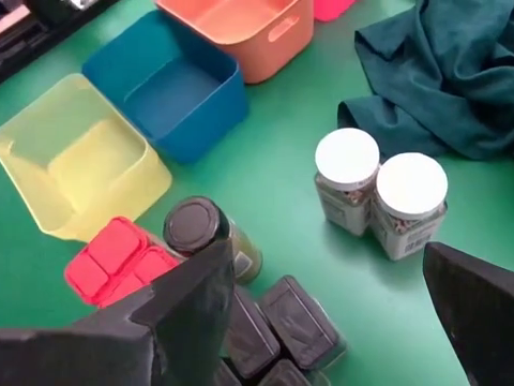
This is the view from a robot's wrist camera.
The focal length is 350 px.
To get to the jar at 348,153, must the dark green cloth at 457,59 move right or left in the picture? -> left
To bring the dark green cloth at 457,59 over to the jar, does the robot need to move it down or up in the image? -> down
